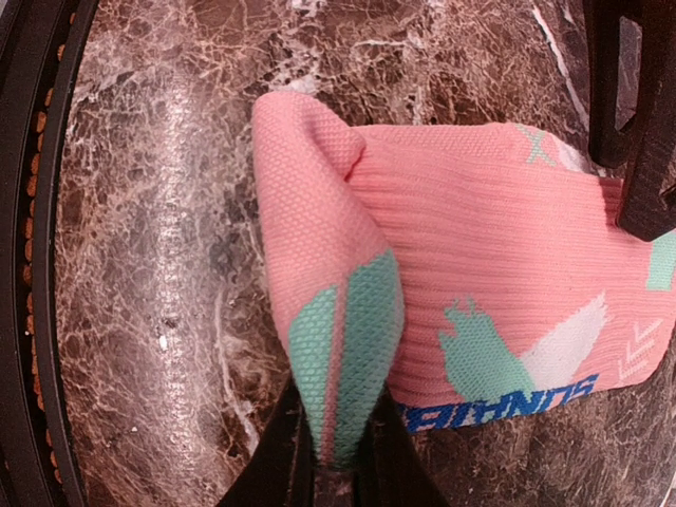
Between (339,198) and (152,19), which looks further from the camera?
(152,19)

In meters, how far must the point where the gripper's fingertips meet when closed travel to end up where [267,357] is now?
0.033

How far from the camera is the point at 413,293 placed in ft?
0.291

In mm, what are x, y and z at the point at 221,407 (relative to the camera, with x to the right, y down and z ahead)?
(-34, 48, 104)

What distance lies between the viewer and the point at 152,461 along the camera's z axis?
100 mm

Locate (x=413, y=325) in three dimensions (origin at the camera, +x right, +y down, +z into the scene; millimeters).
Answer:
(22, 18, 88)

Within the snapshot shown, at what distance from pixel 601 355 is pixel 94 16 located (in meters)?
0.232

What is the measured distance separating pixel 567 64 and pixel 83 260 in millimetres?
213

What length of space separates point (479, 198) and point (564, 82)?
0.091 m

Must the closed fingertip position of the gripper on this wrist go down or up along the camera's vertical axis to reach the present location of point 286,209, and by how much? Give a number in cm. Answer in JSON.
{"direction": "up", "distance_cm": 4.0}

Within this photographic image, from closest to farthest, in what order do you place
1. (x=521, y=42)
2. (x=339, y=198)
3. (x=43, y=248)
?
1. (x=339, y=198)
2. (x=43, y=248)
3. (x=521, y=42)

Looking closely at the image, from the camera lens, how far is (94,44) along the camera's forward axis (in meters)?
0.102

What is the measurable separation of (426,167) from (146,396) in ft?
0.366

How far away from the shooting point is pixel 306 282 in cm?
7.4

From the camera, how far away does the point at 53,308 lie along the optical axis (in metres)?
0.098

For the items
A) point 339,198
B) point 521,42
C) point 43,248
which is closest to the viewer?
point 339,198

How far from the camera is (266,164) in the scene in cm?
8.2

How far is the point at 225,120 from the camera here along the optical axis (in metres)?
0.108

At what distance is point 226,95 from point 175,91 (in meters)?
0.018

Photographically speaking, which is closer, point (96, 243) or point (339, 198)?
point (339, 198)

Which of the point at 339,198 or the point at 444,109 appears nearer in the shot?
the point at 339,198

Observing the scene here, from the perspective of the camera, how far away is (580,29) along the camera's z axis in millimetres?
130

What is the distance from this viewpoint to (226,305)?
10.6 centimetres

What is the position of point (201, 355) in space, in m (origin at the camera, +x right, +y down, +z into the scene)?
(-0.039, 0.031, 0.104)

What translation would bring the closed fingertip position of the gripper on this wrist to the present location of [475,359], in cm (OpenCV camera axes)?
(4.0, -0.1, 1.1)

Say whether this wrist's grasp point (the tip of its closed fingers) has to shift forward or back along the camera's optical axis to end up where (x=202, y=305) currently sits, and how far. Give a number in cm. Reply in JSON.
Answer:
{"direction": "forward", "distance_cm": 2.4}
